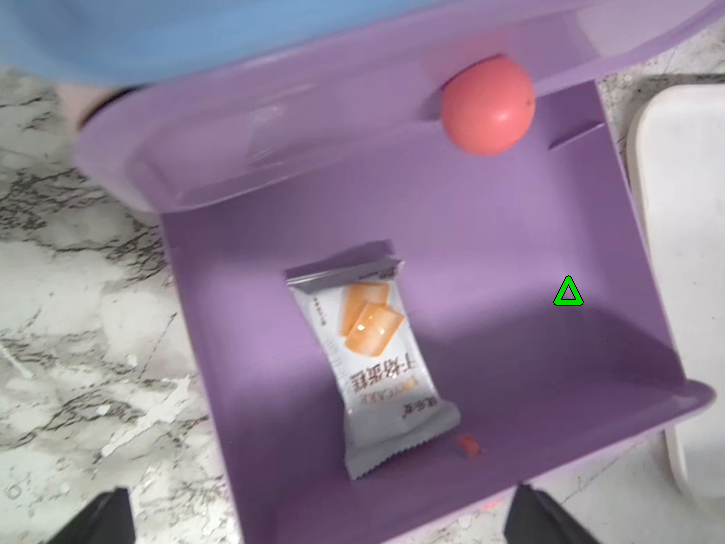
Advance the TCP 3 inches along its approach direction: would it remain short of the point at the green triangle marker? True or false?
true
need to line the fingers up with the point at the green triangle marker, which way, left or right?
Right, that's it.
